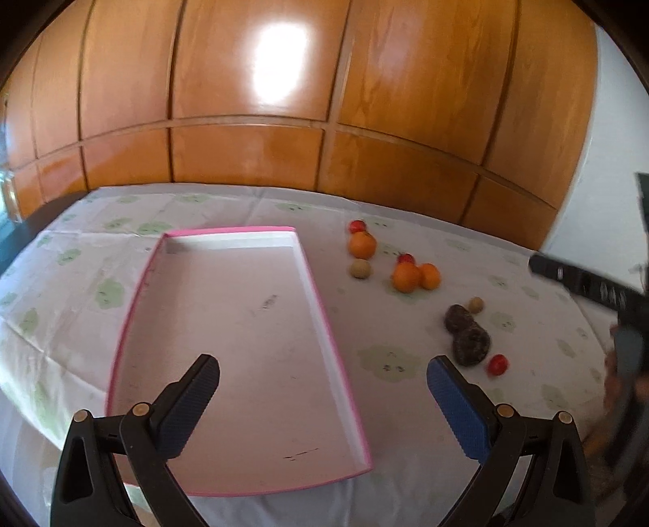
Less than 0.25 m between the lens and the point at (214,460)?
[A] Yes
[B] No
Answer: A
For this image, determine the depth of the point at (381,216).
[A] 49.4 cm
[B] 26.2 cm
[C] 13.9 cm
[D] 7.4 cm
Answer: A
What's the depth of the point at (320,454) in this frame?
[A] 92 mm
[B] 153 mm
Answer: B
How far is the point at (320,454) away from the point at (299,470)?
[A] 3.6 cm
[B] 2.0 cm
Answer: B
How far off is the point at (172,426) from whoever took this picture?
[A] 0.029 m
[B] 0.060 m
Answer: B
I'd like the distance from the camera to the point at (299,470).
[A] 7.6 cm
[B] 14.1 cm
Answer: B
